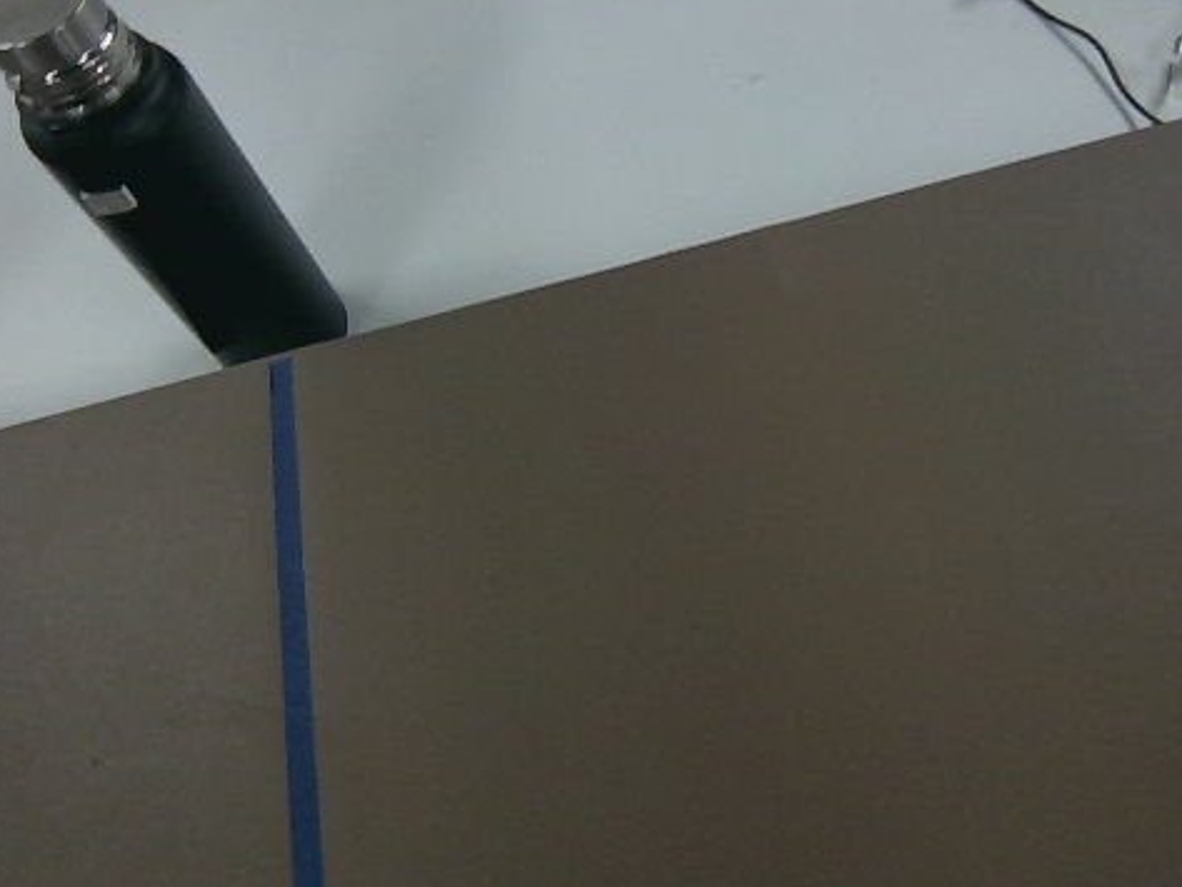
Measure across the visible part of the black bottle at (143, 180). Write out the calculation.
True size ≈ 6.3 cm
Opposite edges: (95, 223), (218, 116)
Size in the image = sqrt((218 - 95)^2 + (223 - 116)^2) = 163 px
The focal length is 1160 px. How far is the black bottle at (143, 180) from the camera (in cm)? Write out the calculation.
Depth = focal length * true size / size in the image = 1160 * 6.3 / 163 = 44.8 cm
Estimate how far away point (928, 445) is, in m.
0.394
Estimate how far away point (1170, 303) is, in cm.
40.1
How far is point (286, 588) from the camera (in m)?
0.414
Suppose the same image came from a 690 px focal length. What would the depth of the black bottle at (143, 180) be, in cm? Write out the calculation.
Depth = focal length * true size / size in the image = 690 * 6.3 / 163 = 26.7 cm
